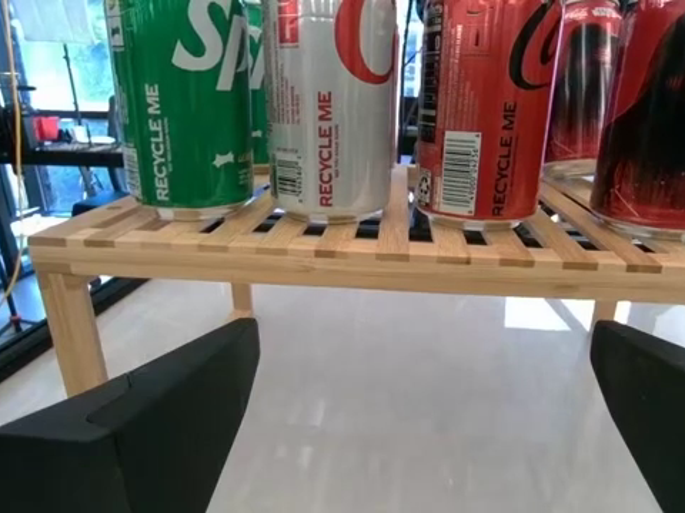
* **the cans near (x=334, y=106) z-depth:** 21.6 centimeters.
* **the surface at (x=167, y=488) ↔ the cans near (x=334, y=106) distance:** 18.0 centimeters.
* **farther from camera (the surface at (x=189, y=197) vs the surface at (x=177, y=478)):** The surface at (x=189, y=197).
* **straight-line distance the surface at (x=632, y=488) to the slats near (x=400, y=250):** 24.4 centimeters.
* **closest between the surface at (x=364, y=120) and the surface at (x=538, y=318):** The surface at (x=364, y=120).
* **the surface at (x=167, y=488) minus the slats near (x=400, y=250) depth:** -13.6 centimeters.
